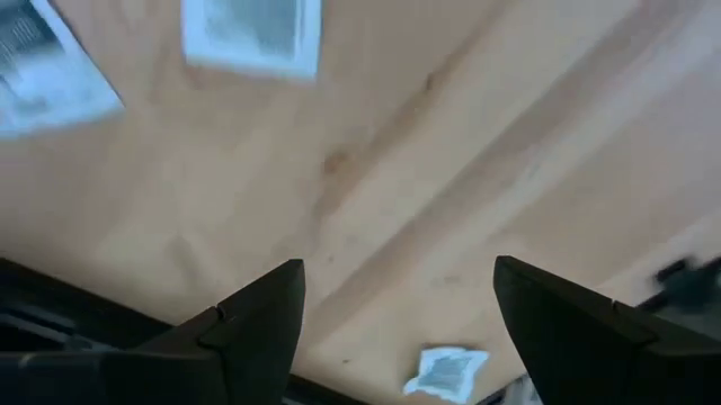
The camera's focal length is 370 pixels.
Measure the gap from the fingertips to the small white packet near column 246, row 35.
It measures 109mm.
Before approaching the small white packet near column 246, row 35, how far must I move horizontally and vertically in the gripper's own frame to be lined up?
Move the gripper 57mm to the left and 70mm up.
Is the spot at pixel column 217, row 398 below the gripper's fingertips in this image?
Yes.
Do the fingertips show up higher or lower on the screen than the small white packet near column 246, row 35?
In the 2D image, the fingertips appear lower than the small white packet near column 246, row 35.
